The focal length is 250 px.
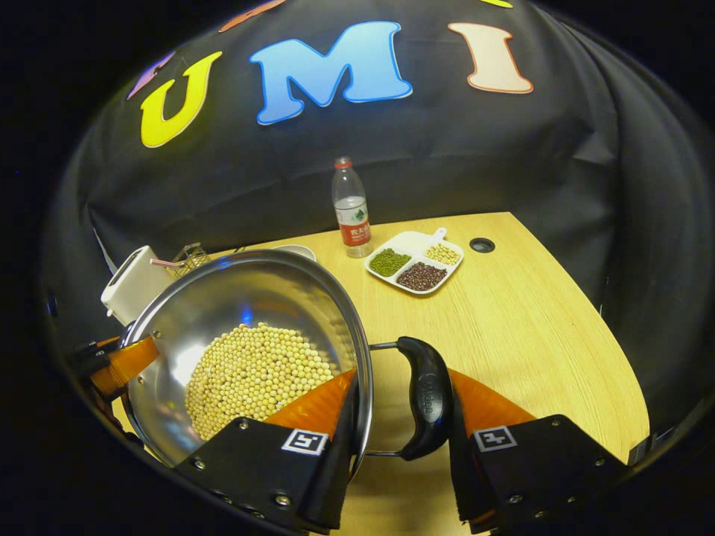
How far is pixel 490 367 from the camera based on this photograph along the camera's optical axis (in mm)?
242

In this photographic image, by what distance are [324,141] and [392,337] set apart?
480 millimetres

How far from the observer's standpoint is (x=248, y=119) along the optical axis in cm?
41.7

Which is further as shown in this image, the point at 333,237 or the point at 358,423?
the point at 333,237

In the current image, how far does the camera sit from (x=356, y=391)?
104mm

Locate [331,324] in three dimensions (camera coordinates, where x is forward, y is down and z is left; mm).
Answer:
(180, 49, 21)

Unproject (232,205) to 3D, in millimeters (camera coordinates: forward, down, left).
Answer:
(569, -190, 348)

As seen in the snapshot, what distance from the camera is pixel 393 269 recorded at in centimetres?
43.2

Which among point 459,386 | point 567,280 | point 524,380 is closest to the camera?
point 459,386

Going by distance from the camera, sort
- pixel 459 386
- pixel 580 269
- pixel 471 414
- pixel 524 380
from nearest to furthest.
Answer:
pixel 471 414
pixel 459 386
pixel 524 380
pixel 580 269

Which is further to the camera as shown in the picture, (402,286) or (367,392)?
(402,286)

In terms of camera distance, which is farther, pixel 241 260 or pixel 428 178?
pixel 428 178

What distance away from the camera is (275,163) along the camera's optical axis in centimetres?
50.6

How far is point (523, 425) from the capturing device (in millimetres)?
49

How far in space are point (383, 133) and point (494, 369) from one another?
1.775ft

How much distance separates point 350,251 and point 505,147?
46.0 cm

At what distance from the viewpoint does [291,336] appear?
20.9 centimetres

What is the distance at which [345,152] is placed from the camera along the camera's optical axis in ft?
1.59

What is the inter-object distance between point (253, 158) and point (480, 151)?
54.1 centimetres

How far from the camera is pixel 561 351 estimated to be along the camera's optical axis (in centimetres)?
21.8

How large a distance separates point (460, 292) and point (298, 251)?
0.37 m

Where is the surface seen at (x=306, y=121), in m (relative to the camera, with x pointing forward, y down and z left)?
(0.437, -0.371, 0.131)

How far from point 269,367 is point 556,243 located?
29.28 inches
